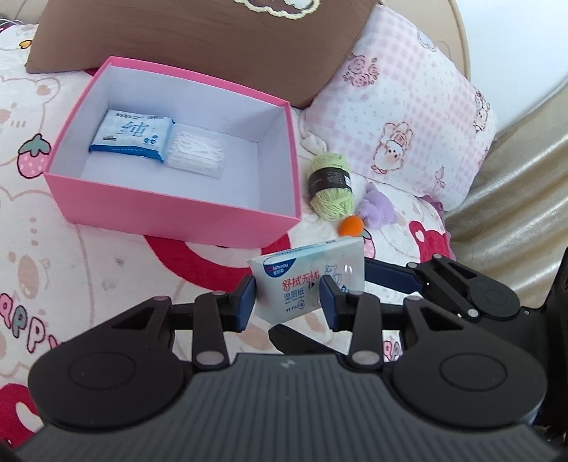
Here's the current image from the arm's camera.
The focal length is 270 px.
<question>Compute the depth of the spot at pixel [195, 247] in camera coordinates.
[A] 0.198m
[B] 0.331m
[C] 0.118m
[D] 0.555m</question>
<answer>[B] 0.331m</answer>
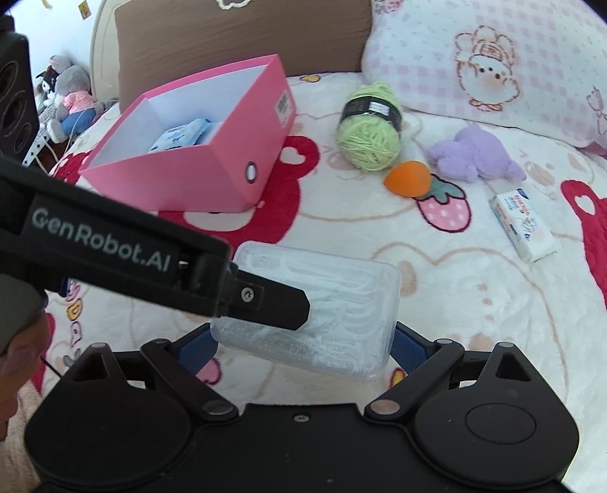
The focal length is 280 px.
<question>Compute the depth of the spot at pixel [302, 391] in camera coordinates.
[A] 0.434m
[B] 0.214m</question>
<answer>[B] 0.214m</answer>
